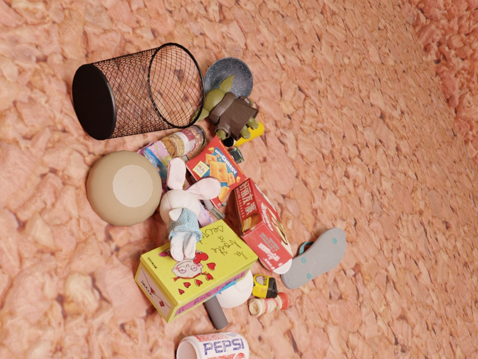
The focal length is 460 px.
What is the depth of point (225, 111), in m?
1.100
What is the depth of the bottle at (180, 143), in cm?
104.7
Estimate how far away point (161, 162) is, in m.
0.963
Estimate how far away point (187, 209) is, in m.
0.841
